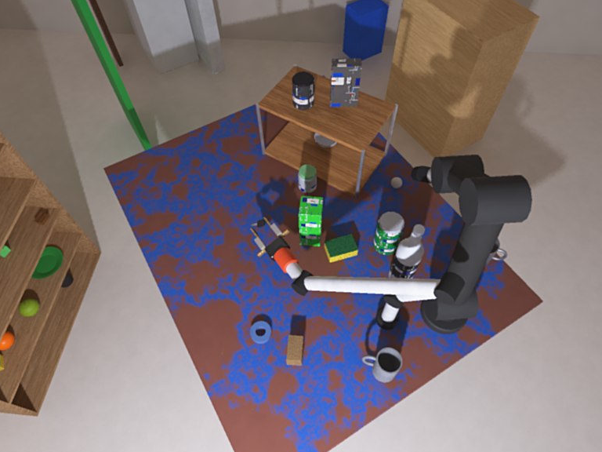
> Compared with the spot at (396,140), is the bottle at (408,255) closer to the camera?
yes
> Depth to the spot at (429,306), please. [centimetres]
132
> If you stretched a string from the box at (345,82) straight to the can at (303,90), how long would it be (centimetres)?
14
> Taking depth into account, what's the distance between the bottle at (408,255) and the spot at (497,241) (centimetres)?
36
